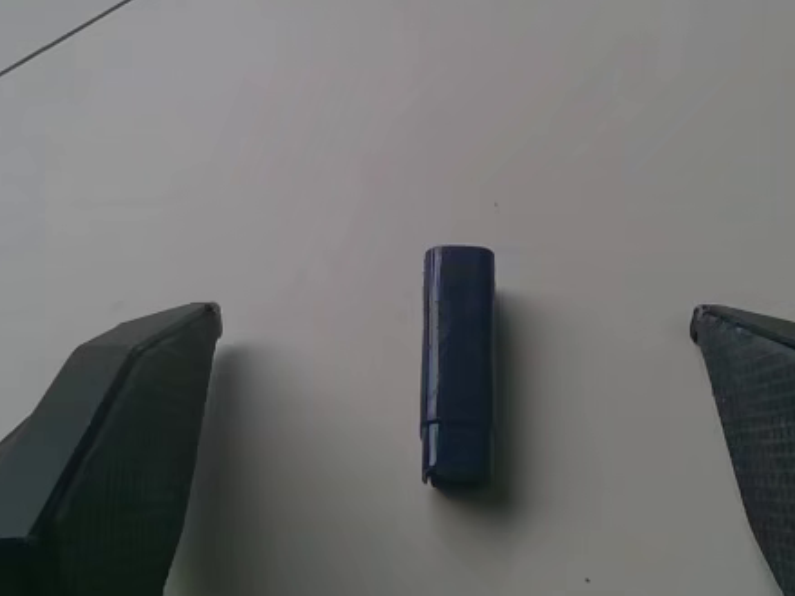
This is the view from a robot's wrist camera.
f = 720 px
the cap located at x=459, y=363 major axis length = 34mm.
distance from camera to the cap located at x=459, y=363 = 96mm.
